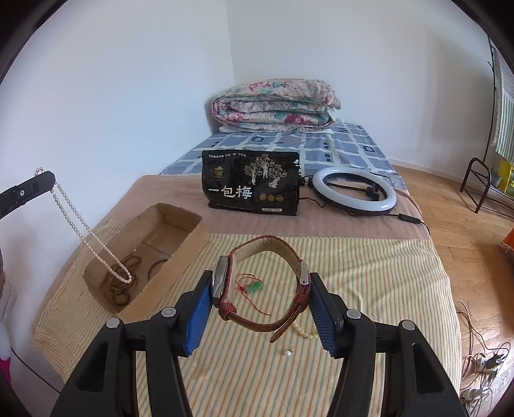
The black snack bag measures 148 mm across.
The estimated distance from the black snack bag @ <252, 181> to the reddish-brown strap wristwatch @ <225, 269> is 355 mm.
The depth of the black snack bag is 447 mm.
